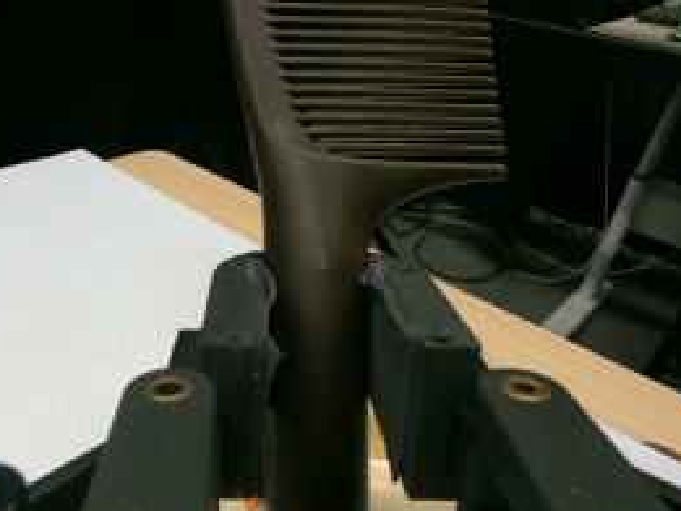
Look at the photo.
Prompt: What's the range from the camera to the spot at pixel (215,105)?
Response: roughly 1528 millimeters

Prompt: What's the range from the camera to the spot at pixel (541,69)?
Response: roughly 1532 millimeters

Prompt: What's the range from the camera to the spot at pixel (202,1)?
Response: roughly 1373 millimeters

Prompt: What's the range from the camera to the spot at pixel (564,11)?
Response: roughly 1500 millimeters

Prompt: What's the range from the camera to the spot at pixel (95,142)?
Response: roughly 1393 millimeters

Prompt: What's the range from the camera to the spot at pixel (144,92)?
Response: roughly 1459 millimeters

